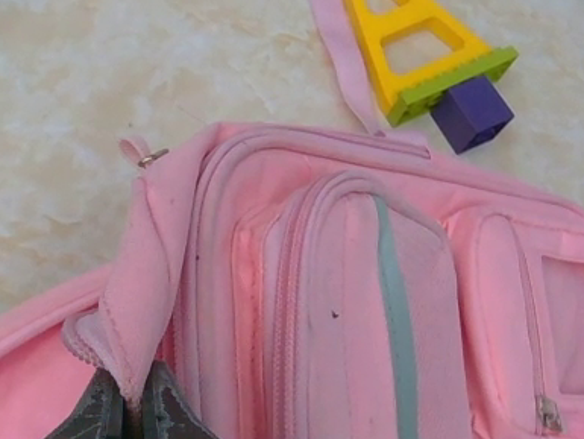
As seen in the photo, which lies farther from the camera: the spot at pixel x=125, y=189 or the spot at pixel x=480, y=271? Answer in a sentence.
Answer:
The spot at pixel x=125, y=189 lies farther out.
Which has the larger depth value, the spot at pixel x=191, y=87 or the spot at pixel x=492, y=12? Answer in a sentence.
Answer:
The spot at pixel x=492, y=12, it's more distant.
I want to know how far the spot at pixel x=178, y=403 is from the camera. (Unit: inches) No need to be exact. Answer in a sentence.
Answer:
I'd say 4 in.
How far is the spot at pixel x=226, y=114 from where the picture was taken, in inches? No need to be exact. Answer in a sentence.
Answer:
It's about 20 in away.
